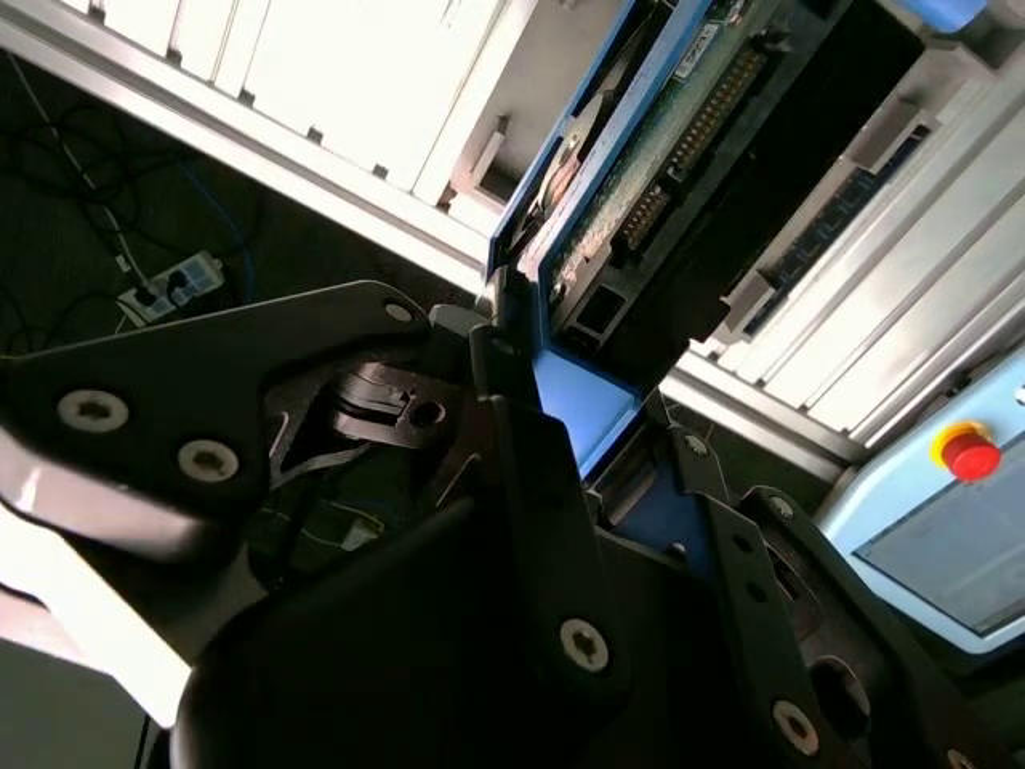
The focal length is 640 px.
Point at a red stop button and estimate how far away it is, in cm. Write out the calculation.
Position in the image: (969, 455)
Endpoints: (953, 471), (988, 441)
Apparent span = √((988 − 953)² + (471 − 441)²) = 46 px
Actual span ≈ 2.7 cm
Distance from the camera = focal length × actual span ÷ apparent span = 640 × 2.7 ÷ 46 = 37.6 cm
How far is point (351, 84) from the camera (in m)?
0.34
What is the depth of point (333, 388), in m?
0.10
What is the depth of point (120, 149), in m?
1.17
